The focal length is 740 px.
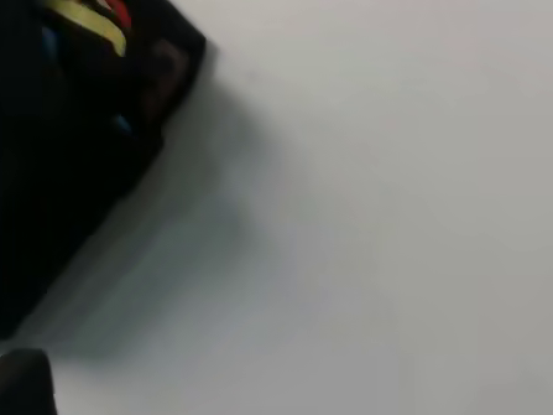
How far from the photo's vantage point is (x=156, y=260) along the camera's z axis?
30.1cm

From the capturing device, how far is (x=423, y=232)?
277 millimetres

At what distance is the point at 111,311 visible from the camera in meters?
0.30

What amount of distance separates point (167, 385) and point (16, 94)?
0.12 metres

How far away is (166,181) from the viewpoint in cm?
30.4

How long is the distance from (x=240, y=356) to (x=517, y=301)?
0.11 meters

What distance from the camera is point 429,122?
0.920 ft

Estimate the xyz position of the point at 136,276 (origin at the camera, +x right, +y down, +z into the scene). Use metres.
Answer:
(-0.056, 0.028, 0.303)

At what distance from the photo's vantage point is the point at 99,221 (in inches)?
11.83

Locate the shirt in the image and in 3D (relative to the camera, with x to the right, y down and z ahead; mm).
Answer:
(22, 126), at (-86, -27, 259)

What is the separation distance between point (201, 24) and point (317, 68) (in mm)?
53

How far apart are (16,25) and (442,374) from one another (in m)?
0.19

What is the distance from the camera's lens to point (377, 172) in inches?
11.16

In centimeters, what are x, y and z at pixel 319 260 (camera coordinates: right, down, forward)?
(1.7, 2.0, 28.6)

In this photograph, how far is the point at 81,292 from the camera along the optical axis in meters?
0.31
